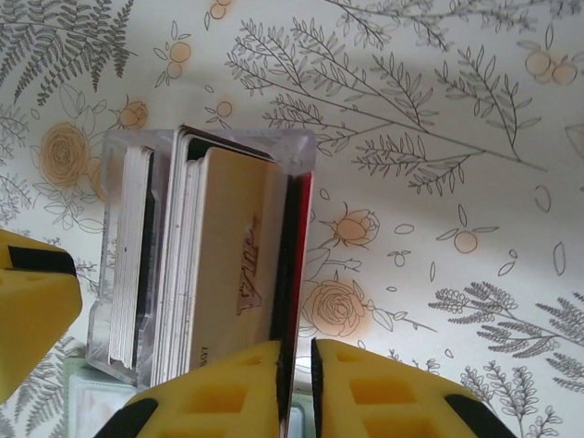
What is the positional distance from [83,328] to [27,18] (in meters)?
0.200

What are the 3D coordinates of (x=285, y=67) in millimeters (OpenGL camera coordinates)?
(-3, 74, -176)

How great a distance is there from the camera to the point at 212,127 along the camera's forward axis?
189mm

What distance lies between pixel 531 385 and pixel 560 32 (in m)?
0.142

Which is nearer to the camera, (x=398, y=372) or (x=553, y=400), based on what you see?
(x=398, y=372)

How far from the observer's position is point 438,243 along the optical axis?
0.156 m

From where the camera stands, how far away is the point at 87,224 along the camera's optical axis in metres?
0.216

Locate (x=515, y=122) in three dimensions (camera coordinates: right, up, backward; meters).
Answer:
(0.092, 0.040, -0.146)

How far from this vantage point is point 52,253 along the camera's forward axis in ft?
0.471

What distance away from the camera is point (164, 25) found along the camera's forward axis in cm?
19.8

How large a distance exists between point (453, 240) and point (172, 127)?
15.3 centimetres

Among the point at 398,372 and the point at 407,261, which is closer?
the point at 398,372

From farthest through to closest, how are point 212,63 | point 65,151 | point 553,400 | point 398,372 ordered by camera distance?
1. point 65,151
2. point 212,63
3. point 553,400
4. point 398,372

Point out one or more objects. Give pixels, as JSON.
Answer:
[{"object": "outermost red card", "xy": [305, 228]}]

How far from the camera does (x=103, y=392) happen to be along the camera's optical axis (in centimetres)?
19.1

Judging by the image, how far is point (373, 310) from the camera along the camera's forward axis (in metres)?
0.165

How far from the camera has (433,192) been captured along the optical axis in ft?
0.512

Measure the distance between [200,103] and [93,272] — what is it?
119 mm
